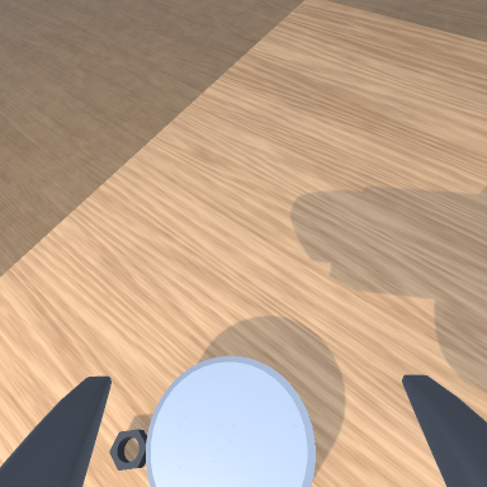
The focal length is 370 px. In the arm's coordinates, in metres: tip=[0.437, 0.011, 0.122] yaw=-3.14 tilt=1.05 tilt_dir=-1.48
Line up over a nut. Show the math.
Nut: at (121, 445)
Where the gripper would land if lowered straight down: (270, 403)
Gap right in the picture ≈ -0.088 m
Gap up in the picture ≈ -0.018 m
Picture right, in the arm's axes = (cos(yaw), sin(yaw)) = (cos(-3.14), sin(-3.14)) = (-1.000, -0.002)
Picture up, in the arm's axes = (-sin(yaw), cos(yaw)) = (0.002, -1.000)
Move = gap right * picture right + gap up * picture up = -0.088 * (-1.000, -0.002) + (-0.018) * (0.002, -1.000) = (0.088, 0.018) m
New position = tip + move = (0.437, 0.011) + (0.088, 0.018) = (0.525, 0.029) m
Length of the move = sqrt(0.088^2 + 0.018^2) = 0.090 m
Lined up to begin with (within 0.02 m)? 0.090 >= 0.02, so no
